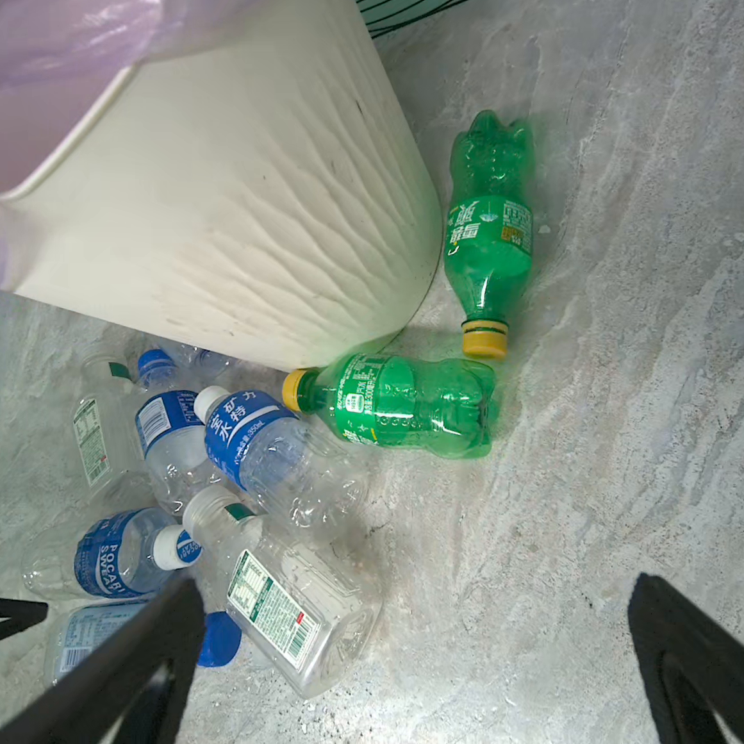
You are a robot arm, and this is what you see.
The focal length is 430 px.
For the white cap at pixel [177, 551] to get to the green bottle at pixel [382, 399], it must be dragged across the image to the right.
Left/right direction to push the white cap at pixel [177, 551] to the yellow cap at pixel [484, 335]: right.
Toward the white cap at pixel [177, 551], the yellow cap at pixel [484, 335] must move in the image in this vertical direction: down.
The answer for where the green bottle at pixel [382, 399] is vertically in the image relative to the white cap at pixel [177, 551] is up.
